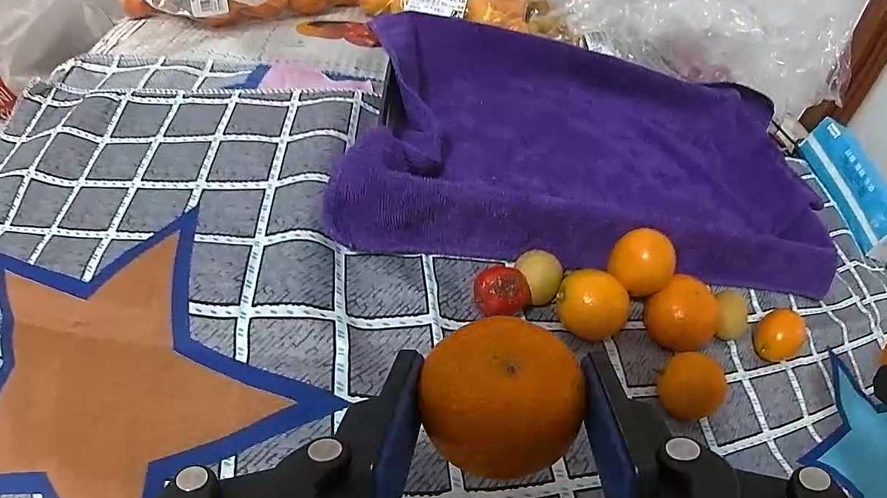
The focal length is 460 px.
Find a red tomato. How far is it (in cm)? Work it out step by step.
Position in the image: (499, 288)
Edges: (473, 291), (529, 288)
Size in pixels = sqrt((529 - 473)^2 + (291 - 288)^2) = 56 px
Physical size: about 2.4 cm
Depth = focal length * physical size / size in pixels = 460 * 2.4 / 56 = 19.7 cm
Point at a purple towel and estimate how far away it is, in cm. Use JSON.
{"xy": [528, 140], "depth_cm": 29.6}
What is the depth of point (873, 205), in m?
0.347
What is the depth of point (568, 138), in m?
0.313
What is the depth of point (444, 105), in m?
0.298
